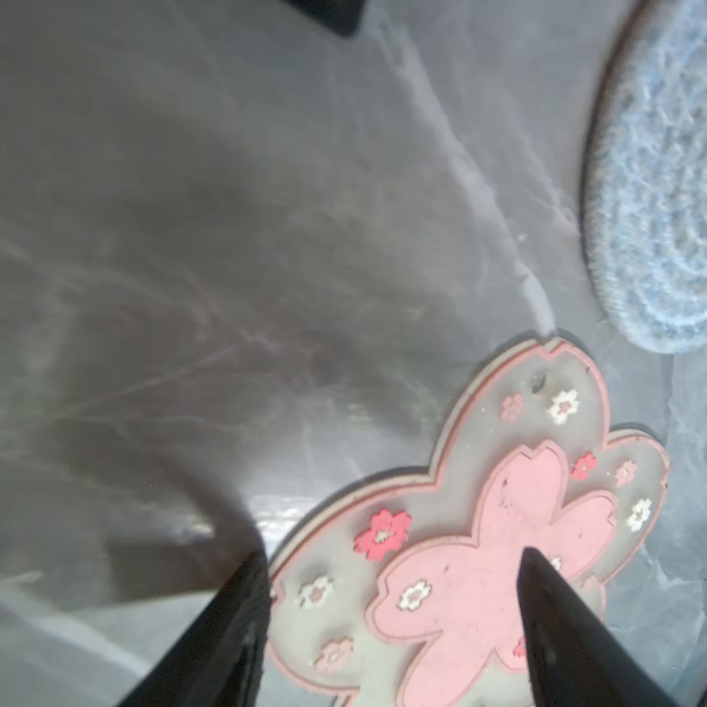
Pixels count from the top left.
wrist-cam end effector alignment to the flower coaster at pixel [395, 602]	Left 0.1 cm, then down 2.9 cm
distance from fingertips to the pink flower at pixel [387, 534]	1.5 cm
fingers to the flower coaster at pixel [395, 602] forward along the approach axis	1.1 cm
